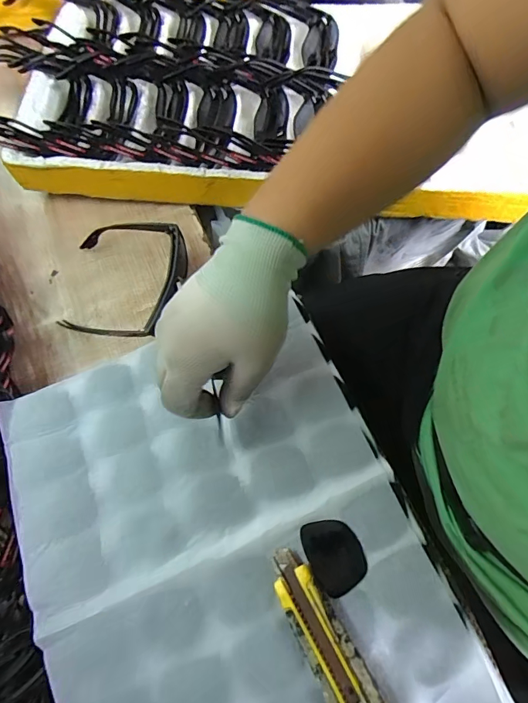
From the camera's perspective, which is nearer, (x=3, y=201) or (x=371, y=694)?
(x=371, y=694)

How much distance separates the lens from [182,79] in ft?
1.884

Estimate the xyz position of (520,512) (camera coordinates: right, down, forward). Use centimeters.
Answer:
(16.6, 10.4, 26.8)

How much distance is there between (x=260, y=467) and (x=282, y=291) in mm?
162

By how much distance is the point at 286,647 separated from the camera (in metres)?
0.315

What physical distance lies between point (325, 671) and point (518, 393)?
235 mm

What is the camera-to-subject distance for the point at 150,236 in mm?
553

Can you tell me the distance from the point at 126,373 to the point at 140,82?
0.448 m

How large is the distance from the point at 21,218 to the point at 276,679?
625 millimetres

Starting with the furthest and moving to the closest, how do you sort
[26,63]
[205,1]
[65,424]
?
[205,1]
[26,63]
[65,424]

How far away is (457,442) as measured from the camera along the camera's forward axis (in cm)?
31.2

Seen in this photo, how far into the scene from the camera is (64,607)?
1.043 feet

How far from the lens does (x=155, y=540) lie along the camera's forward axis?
0.340m

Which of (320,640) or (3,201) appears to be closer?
(320,640)

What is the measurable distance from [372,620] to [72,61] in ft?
2.417

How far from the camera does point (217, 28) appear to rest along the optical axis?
660 millimetres

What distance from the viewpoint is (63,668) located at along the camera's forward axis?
1.011 feet

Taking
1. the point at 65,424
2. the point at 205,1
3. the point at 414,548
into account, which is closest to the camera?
the point at 414,548

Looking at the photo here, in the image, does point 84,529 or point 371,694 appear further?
point 84,529

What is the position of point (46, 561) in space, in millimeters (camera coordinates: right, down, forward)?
(-175, 168, 333)

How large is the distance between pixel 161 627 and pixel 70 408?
0.664 ft

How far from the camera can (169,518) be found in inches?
13.67

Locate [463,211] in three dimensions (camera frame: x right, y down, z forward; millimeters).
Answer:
(256, -181, 535)
